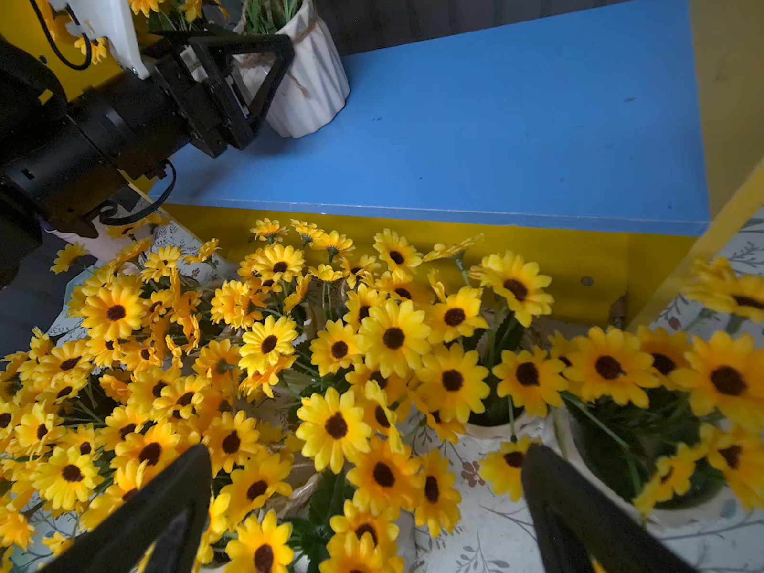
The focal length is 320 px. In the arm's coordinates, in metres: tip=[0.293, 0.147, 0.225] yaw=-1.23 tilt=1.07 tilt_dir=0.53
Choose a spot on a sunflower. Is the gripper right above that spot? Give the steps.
Sunflower: pixel (737, 378)
Spot straight below the gripper: (427, 482)
Offset right in the picture: about 0.133 m
Offset up in the picture: about 0.032 m
Picture right, in the arm's axes = (cos(yaw), sin(yaw)) = (cos(-1.23), sin(-1.23)) = (0.334, -0.942)
Picture up, in the arm's axes = (-sin(yaw), cos(yaw)) = (0.942, 0.334)
Move = offset right * picture right + offset up * picture up = 0.133 * (0.334, -0.942) + 0.032 * (0.942, 0.334) = (0.075, -0.115) m
New position = tip + move = (0.293, 0.147) + (0.075, -0.115) = (0.368, 0.032) m
Length of the move = sqrt(0.075^2 + (-0.115)^2) = 0.137 m
Lined up (within 0.02 m)? 0.137 >= 0.02, so no
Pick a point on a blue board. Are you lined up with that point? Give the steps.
Blue board: pixel (530, 124)
Spot straight below the gripper: (427, 482)
Offset right in the picture: about 0.096 m
Offset up in the picture: about 0.206 m
Picture right, in the arm's axes = (cos(yaw), sin(yaw)) = (cos(-1.23), sin(-1.23)) = (0.334, -0.942)
Picture up, in the arm's axes = (-sin(yaw), cos(yaw)) = (0.942, 0.334)
Move = offset right * picture right + offset up * picture up = 0.096 * (0.334, -0.942) + 0.206 * (0.942, 0.334) = (0.226, -0.022) m
New position = tip + move = (0.293, 0.147) + (0.226, -0.022) = (0.519, 0.125) m
Length of the move = sqrt(0.226^2 + (-0.022)^2) = 0.227 m
Lined up (within 0.02 m)? 0.227 >= 0.02, so no
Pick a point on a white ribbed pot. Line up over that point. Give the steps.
White ribbed pot: pixel (314, 90)
Spot straight below the gripper: (427, 482)
Offset right in the picture: about -0.069 m
Offset up in the picture: about 0.283 m
Picture right, in the arm's axes = (cos(yaw), sin(yaw)) = (cos(-1.23), sin(-1.23)) = (0.334, -0.942)
Picture up, in the arm's axes = (-sin(yaw), cos(yaw)) = (0.942, 0.334)
Move = offset right * picture right + offset up * picture up = -0.069 * (0.334, -0.942) + 0.283 * (0.942, 0.334) = (0.244, 0.160) m
New position = tip + move = (0.293, 0.147) + (0.244, 0.160) = (0.537, 0.307) m
Length of the move = sqrt(0.244^2 + 0.160^2) = 0.292 m
Already lined up (within 0.02 m)? 0.292 >= 0.02, so no
